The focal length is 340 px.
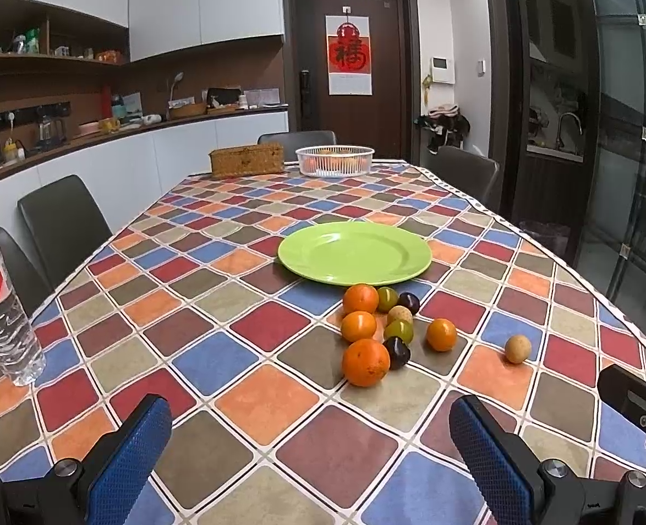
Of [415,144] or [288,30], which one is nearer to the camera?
[288,30]

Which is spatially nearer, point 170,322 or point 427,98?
point 170,322

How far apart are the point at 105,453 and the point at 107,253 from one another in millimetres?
641

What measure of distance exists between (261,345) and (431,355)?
0.547 ft

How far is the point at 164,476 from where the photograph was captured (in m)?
0.187

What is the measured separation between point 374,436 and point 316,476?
2.14 inches

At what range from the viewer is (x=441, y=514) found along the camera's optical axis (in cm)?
16.2

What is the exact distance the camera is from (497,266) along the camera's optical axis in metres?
0.473

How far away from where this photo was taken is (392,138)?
2558 mm

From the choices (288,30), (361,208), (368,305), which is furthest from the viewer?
(288,30)

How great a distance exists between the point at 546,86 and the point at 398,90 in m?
1.335

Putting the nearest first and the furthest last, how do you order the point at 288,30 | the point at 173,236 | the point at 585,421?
the point at 585,421, the point at 173,236, the point at 288,30

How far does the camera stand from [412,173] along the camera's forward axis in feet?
3.613

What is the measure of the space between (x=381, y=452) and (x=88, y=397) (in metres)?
0.272

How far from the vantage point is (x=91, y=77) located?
5.262 ft

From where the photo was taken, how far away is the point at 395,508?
0.558ft

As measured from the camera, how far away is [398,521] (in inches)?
6.35

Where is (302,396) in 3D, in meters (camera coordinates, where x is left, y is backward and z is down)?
(0.016, -0.264, 0.110)

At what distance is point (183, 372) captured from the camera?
0.289 metres

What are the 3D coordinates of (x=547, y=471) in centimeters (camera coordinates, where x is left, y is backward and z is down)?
(-5.6, -5.7, 4.9)

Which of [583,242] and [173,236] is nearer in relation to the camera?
[173,236]

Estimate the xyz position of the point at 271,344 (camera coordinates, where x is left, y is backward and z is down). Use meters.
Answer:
(0.052, -0.326, 0.081)

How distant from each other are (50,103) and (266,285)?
6.293 feet
